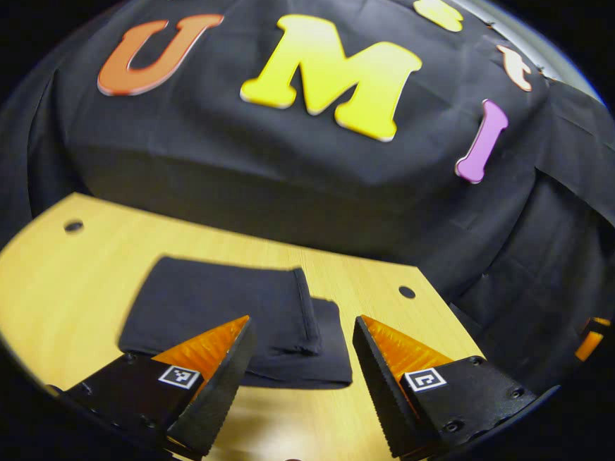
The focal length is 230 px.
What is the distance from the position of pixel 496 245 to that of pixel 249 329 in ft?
2.97

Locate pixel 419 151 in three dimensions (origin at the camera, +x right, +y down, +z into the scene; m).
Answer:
(0.254, -0.207, 0.441)

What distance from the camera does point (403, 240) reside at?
590 mm

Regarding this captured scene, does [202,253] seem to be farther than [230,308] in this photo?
Yes

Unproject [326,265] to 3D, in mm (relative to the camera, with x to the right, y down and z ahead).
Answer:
(46, 98, 550)

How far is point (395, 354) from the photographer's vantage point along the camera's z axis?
0.08 m

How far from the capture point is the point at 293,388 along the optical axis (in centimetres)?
22.9

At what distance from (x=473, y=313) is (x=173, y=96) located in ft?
4.03

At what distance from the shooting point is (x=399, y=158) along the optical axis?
0.45 metres

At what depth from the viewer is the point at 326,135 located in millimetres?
421

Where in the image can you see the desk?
[74,290]

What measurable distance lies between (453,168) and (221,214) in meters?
0.59

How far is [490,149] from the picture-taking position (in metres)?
0.42

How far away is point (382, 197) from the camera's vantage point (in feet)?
1.64

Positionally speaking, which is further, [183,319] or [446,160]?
[446,160]

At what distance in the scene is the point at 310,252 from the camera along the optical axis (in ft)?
1.90

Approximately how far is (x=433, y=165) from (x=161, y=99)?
64.3cm

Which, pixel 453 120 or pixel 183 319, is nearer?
pixel 183 319
